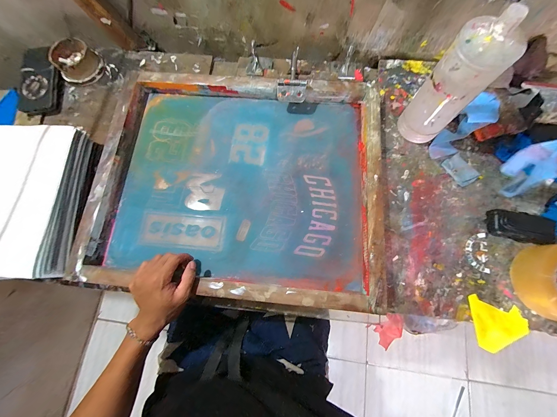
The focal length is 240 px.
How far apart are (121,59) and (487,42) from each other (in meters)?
0.745

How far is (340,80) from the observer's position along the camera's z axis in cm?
50.7

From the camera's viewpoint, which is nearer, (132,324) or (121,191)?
(132,324)

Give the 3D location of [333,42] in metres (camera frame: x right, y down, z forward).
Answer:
(0.130, -0.391, 0.554)

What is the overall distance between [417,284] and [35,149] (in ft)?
2.521

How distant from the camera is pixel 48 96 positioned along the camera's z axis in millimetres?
567

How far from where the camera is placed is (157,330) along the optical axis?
37.6 cm

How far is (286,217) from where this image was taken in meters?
0.467

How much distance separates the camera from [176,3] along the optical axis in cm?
51.5

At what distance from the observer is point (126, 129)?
1.676 ft

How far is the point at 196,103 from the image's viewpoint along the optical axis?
0.548 meters

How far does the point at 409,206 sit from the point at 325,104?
0.932 feet

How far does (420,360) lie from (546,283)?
33.00 inches

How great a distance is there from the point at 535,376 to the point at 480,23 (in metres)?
1.360

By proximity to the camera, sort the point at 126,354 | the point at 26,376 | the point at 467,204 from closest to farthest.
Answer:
the point at 126,354
the point at 467,204
the point at 26,376

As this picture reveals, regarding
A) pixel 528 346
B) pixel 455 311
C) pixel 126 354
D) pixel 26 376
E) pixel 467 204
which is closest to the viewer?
pixel 126 354

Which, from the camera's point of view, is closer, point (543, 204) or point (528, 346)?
point (543, 204)

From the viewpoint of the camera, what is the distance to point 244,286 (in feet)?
1.298

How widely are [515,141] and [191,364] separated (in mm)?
789

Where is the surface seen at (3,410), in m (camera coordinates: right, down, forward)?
(-0.940, 0.691, 0.803)

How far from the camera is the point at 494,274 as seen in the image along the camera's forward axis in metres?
0.436

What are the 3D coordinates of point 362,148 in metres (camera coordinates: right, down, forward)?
(0.175, -0.125, 0.490)

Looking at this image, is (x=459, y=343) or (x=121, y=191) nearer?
(x=121, y=191)
